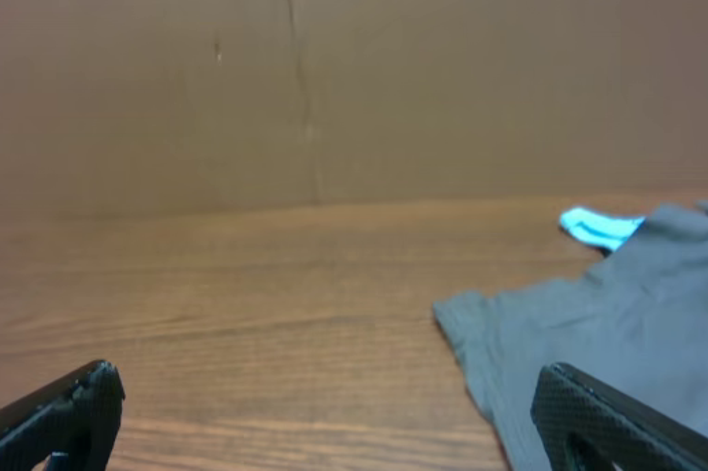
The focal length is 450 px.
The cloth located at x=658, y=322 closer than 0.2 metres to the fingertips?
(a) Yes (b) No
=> b
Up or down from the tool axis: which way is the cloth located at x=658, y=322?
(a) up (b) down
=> b
